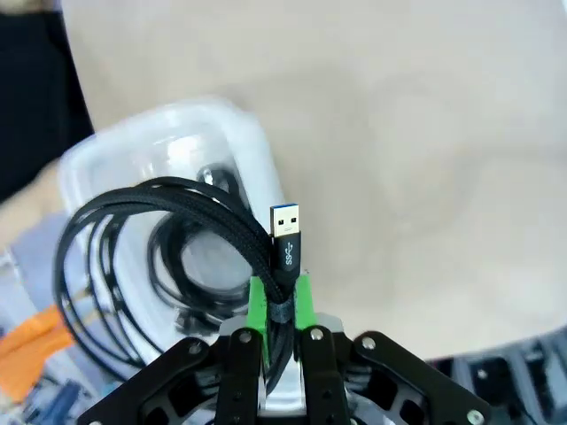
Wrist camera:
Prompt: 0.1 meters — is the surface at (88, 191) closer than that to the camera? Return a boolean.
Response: False

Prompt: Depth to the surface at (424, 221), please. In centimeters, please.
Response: 31.9 centimeters.

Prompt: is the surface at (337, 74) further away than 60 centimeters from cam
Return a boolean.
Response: False

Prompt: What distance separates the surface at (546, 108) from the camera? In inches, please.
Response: 9.3 inches.

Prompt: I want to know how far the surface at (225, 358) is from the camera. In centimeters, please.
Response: 9.8 centimeters.

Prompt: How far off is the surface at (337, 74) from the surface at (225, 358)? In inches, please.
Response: 10.6 inches.

